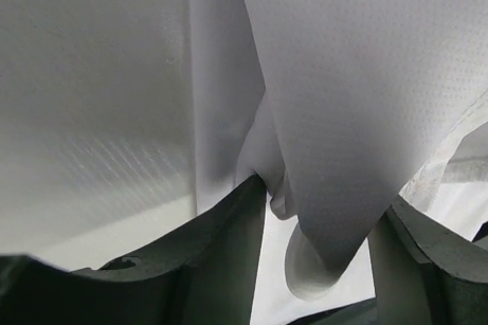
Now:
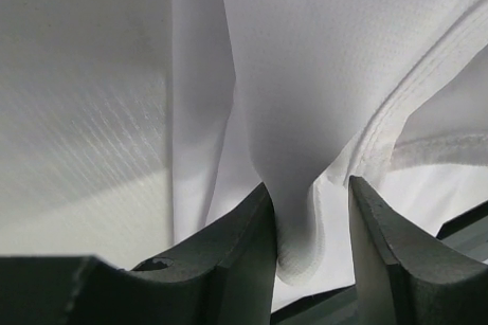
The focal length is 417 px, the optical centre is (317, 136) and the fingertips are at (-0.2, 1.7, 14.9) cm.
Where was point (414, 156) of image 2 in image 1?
[467, 173]
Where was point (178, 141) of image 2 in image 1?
[201, 172]
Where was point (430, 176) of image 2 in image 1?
[465, 186]
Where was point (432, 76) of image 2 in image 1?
out of view
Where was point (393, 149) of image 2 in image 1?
[445, 168]
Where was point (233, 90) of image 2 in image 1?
[266, 117]
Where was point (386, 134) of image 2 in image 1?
[439, 156]
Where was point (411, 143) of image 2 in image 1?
[464, 161]
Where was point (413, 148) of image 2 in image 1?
[466, 166]
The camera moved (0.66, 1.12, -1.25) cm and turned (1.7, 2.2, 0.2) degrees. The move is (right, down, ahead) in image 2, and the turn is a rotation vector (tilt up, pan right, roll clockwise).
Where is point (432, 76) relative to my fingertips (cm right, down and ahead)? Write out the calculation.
Same point in image 1: out of view, so can't triangulate
Estimated depth ≈ 13.3 cm
Right of the camera = (x - centre x) * depth / focal length = (432 - 317) * 13.3 / 417 = 3.7 cm
Down from the camera = (y - centre y) * depth / focal length = (76 - 136) * 13.3 / 417 = -1.9 cm
Offset = (right, down, depth) - fingertips = (3.7, -1.9, 13.3) - (-0.2, 1.7, 14.9) = (3.9, -3.6, -1.6) cm
Would the fingertips close on that exact spot? no
